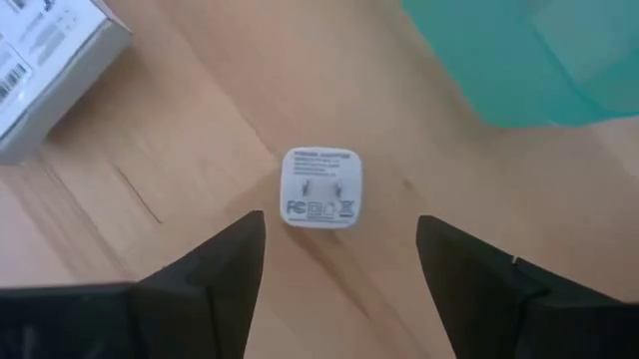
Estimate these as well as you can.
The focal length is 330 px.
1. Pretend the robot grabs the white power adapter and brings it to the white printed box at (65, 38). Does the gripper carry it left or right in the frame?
Left
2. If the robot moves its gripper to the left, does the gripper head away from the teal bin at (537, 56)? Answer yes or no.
Yes
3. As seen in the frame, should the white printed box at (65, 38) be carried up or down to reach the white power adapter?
Down
